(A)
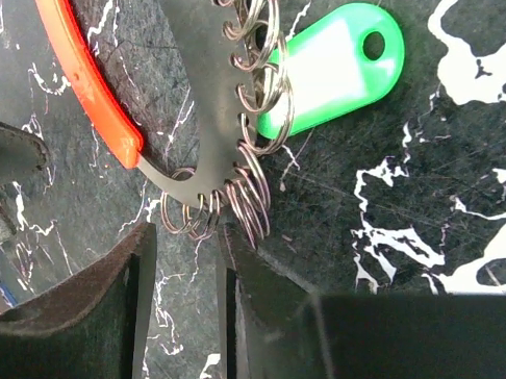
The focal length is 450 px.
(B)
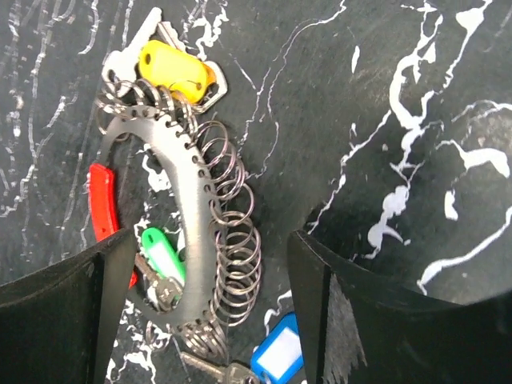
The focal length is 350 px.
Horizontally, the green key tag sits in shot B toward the left.
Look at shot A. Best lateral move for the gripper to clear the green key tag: left.
